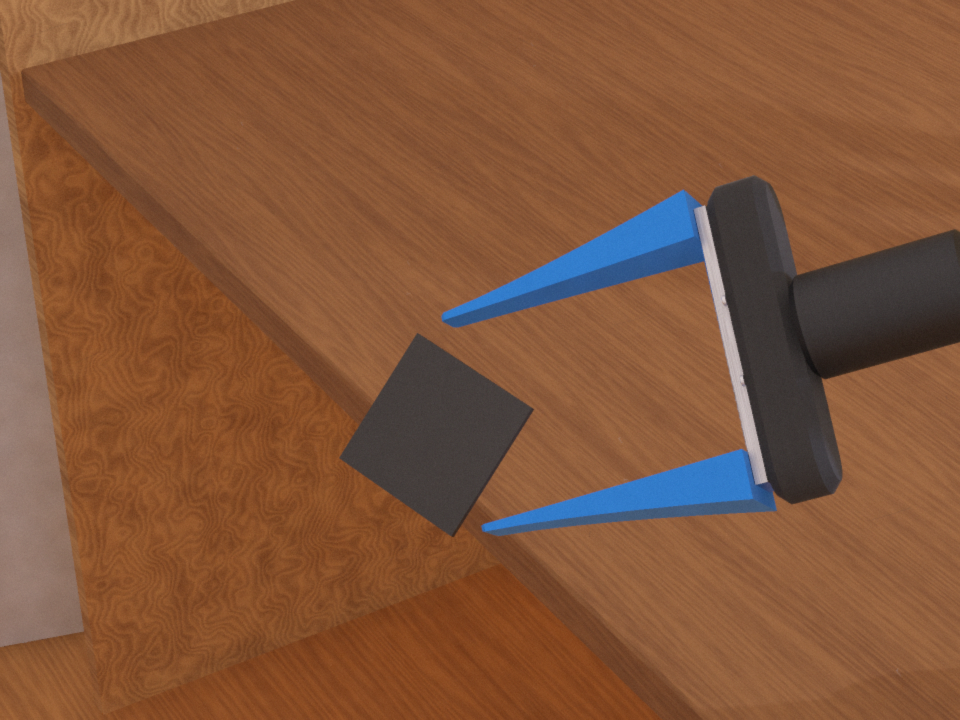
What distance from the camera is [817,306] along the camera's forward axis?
92.7 cm

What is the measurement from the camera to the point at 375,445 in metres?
1.009

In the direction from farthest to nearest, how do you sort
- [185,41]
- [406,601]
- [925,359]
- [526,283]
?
[406,601] → [185,41] → [925,359] → [526,283]

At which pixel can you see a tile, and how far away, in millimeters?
(436, 434), 1000 millimeters

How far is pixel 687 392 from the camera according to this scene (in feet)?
4.669

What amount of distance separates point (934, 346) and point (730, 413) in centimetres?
47.7

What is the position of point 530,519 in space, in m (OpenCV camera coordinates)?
(0.021, 0.065, 0.968)

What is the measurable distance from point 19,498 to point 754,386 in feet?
4.510

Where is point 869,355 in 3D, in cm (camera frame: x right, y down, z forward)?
(15.3, -0.2, 92.9)

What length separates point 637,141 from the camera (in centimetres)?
171.2

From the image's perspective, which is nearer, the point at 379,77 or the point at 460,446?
the point at 460,446

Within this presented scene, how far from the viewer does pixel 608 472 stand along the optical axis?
1.353 metres

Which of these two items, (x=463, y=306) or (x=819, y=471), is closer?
(x=819, y=471)

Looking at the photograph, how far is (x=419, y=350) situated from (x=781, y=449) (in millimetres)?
171

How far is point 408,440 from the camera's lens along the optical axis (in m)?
1.004

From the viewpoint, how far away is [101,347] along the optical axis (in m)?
2.007

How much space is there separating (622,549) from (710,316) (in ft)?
0.839

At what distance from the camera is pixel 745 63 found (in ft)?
5.974
